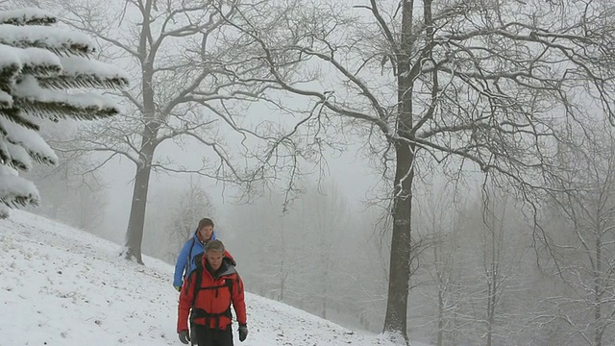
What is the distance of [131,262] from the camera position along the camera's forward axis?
529 inches

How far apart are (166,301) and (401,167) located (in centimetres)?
565

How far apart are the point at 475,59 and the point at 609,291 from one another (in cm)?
1290

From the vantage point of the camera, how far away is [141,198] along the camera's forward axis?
14.5 metres

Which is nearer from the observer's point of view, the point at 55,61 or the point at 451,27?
the point at 55,61

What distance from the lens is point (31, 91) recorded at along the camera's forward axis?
101cm

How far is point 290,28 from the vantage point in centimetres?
945

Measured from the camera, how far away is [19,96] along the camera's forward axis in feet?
3.32

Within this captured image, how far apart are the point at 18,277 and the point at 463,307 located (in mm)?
25060

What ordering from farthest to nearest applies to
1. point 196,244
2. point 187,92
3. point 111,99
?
point 187,92, point 196,244, point 111,99

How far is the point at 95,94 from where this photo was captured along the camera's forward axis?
1.10m

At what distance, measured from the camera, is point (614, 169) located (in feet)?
43.5

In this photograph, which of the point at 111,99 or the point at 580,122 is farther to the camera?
the point at 580,122

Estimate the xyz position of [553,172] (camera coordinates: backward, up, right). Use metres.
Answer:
(-8.10, 0.01, 4.51)

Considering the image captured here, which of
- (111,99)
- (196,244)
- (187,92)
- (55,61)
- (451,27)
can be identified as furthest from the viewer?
(187,92)

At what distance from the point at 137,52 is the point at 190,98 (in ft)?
9.05

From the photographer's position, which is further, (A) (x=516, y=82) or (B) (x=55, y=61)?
(A) (x=516, y=82)

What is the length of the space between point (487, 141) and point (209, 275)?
5.45 metres

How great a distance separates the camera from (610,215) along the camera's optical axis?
52.1 feet

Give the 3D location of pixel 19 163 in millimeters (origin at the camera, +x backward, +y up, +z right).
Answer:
(-1087, 22, -706)

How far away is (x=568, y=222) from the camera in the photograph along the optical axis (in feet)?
26.7

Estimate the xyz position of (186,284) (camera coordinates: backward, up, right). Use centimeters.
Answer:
(-451, -113, -123)

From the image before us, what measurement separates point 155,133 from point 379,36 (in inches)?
322
